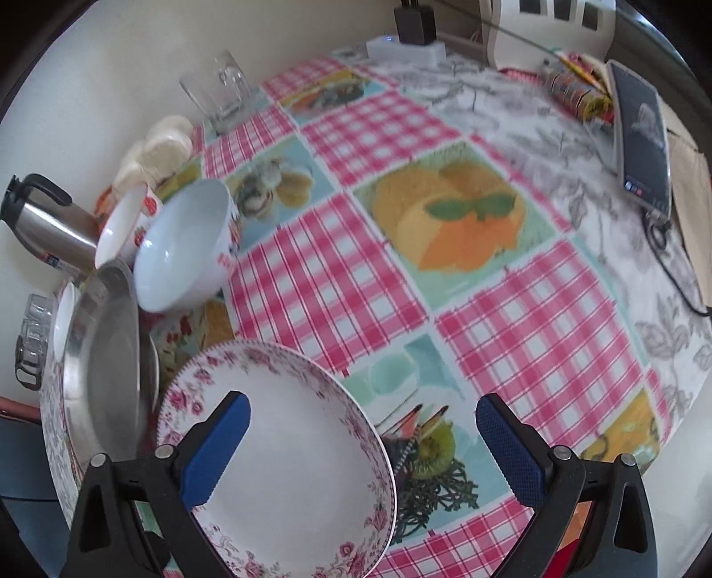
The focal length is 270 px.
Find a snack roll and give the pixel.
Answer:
[574,89]

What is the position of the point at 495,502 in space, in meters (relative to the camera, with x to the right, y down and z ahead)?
(0.081, 0.114, 0.121)

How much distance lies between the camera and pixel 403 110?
0.224 m

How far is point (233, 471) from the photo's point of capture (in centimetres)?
15.7

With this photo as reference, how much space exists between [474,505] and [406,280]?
0.490 ft

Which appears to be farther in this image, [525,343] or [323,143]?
[323,143]

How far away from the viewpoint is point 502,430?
0.081 m

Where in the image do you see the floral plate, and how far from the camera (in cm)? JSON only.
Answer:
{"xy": [285, 444], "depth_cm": 15.5}

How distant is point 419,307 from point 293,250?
0.104 m

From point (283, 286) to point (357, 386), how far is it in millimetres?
90

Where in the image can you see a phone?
(641, 138)

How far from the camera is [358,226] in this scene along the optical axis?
0.192m

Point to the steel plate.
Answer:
(106, 355)

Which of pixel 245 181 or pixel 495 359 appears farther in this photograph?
pixel 245 181

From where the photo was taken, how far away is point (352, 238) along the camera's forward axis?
7.50 inches

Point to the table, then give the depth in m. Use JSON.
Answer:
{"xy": [356, 276], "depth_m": 0.182}

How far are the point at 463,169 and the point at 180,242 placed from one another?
0.250 meters

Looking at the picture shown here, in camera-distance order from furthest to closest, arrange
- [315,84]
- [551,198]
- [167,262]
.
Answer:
[315,84]
[167,262]
[551,198]

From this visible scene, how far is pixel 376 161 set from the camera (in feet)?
0.682

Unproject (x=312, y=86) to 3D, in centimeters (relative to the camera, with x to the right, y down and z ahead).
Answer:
(-6.8, -32.0, 28.2)

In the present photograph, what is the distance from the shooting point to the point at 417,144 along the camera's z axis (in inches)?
8.07

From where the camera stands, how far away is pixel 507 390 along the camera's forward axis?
139 mm
